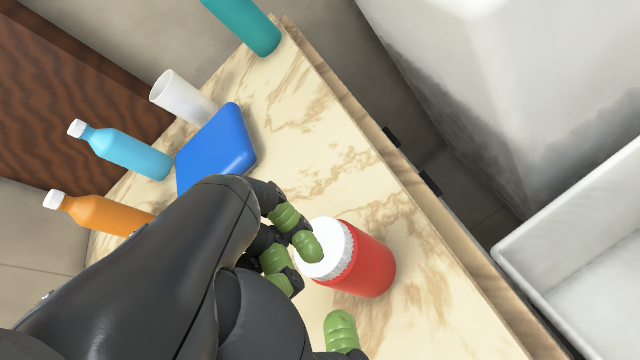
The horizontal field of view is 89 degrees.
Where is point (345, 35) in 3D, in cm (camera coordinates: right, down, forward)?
(6.8, -38.7, 87.3)

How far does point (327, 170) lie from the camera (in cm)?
41.3

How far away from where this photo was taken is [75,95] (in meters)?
0.67

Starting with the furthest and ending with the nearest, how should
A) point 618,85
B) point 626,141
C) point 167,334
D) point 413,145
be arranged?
point 413,145
point 626,141
point 618,85
point 167,334

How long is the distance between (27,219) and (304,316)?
0.73 metres

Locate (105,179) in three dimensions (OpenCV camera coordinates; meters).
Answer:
(-0.544, -0.001, 0.825)

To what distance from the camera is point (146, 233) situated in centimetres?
9.7

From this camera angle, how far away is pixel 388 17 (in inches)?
24.09

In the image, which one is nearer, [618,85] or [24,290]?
[618,85]

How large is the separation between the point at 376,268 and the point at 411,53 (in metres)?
0.53

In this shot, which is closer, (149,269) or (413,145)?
(149,269)

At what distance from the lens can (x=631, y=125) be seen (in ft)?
2.00

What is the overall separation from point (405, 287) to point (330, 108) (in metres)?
0.27

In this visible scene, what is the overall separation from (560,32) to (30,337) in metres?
0.51

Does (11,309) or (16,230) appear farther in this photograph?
(16,230)

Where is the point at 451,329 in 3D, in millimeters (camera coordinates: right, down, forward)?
(105, 119, 259)

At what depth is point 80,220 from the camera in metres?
0.53

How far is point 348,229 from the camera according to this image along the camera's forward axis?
26.3cm

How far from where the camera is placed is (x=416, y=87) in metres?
0.91

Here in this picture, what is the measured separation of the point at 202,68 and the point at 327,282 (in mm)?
715

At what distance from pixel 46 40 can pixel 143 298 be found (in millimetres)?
750

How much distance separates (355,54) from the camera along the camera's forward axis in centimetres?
92.1

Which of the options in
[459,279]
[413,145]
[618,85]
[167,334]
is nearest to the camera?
[167,334]
